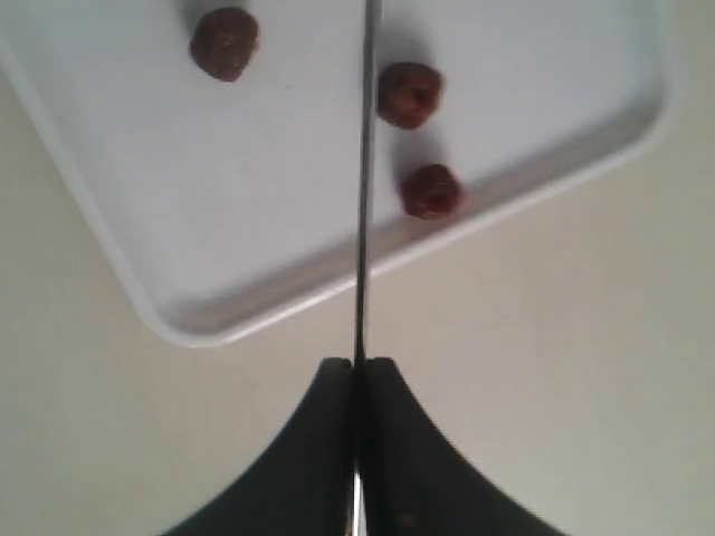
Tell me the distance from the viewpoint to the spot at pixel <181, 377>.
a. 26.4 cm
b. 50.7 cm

a

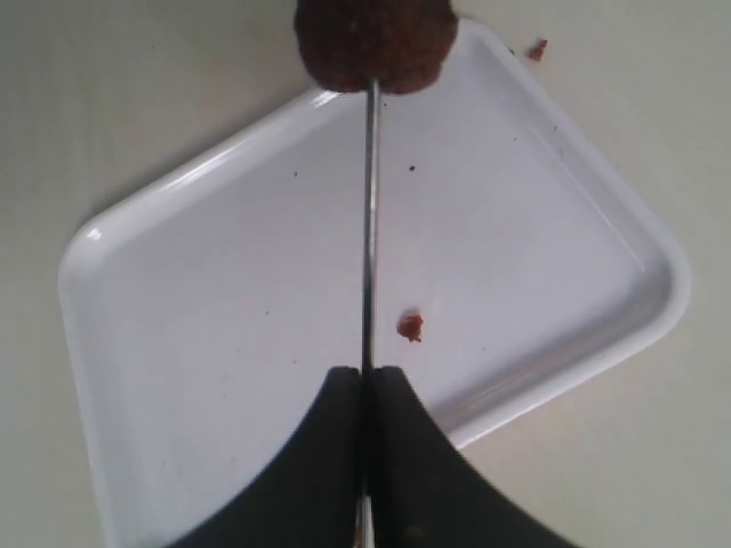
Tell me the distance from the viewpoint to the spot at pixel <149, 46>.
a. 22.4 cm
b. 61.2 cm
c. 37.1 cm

c

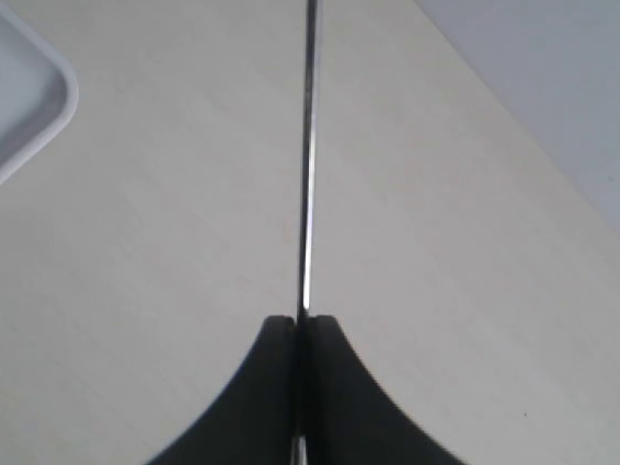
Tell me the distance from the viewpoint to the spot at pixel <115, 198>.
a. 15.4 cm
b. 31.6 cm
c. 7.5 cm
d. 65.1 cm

b

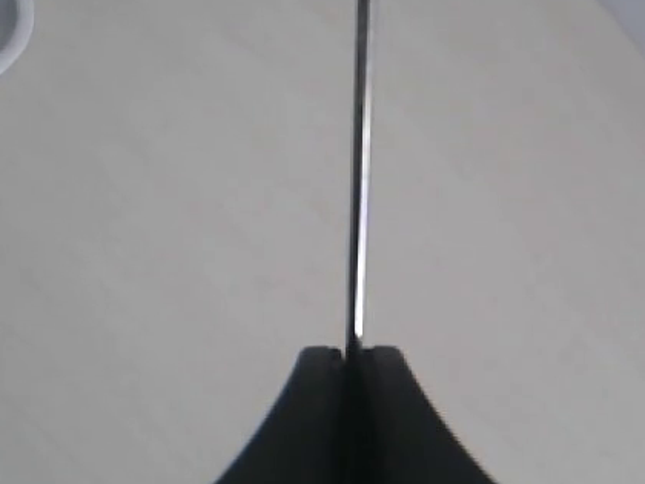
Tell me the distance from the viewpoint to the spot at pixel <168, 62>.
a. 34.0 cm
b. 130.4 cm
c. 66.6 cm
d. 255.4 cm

a

